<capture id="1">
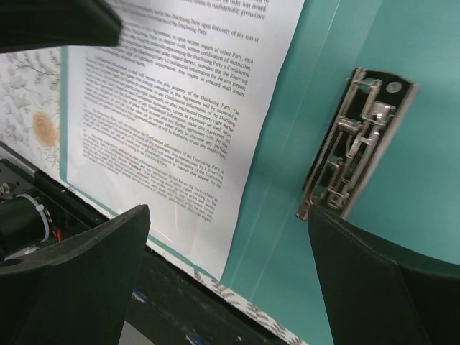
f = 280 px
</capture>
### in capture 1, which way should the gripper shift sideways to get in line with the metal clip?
right

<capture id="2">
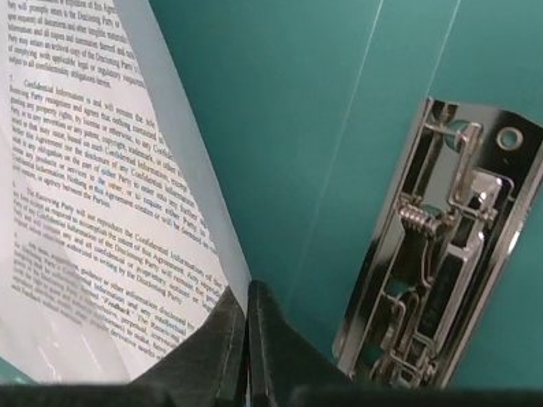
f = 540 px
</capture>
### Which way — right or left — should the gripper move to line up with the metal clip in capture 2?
right

